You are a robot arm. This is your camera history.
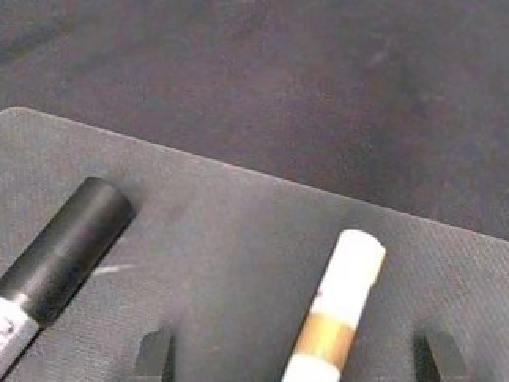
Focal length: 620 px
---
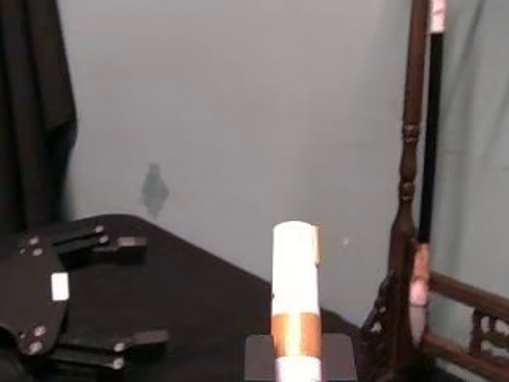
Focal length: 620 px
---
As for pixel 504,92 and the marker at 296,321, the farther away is pixel 504,92.
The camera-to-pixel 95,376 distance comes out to 0.332 metres.
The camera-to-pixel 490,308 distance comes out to 0.388 metres.
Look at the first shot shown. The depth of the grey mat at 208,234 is 0.208 metres.
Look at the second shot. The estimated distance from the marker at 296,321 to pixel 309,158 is 0.425 metres.
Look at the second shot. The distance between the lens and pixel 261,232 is 0.658 metres.
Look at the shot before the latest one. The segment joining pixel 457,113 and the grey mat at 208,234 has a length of 0.107 metres.
